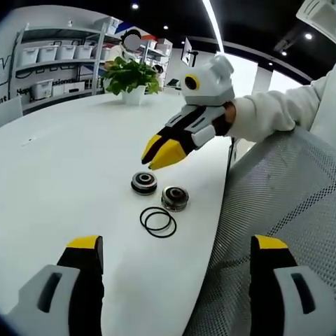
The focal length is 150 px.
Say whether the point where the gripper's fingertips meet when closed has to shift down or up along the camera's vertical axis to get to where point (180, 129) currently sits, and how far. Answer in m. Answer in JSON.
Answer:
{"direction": "up", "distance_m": 0.119}

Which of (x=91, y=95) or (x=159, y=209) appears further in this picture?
(x=91, y=95)

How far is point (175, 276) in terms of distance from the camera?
0.135 metres

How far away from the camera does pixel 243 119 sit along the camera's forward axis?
0.750 ft

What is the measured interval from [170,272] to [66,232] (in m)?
0.146

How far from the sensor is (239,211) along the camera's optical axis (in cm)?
23.5

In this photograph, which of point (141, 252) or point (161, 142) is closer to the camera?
point (141, 252)

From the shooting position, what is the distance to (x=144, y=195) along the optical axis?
0.240 meters

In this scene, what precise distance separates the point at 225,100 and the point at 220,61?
0.060 m

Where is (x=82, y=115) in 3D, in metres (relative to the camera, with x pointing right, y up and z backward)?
(-0.405, 0.247, -0.586)

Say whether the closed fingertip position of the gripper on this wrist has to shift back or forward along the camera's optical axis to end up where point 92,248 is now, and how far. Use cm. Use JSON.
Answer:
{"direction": "back", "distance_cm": 3.4}

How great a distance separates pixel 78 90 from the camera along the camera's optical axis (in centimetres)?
195.1

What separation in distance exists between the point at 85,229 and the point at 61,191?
9.8 centimetres

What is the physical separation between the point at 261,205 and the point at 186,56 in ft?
7.579

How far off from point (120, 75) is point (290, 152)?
0.869 m

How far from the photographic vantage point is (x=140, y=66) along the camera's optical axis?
28.59 inches

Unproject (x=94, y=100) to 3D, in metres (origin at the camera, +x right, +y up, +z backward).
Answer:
(-0.543, 0.488, -0.909)

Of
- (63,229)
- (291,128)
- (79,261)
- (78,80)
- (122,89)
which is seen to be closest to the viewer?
(79,261)

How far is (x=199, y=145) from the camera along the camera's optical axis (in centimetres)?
19.3

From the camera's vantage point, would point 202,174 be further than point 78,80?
No

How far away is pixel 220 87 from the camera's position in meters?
0.176

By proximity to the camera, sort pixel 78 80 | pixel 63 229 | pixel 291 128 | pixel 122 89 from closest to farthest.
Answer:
pixel 63 229, pixel 291 128, pixel 122 89, pixel 78 80

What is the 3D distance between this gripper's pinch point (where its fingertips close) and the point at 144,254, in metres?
0.074

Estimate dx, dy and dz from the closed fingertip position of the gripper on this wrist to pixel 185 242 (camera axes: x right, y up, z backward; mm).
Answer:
(7, -37, -63)

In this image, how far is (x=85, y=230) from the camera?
0.541 feet

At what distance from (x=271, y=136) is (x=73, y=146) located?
49.5cm

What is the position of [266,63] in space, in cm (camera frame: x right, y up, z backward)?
(345.0, 390.1, -349.3)
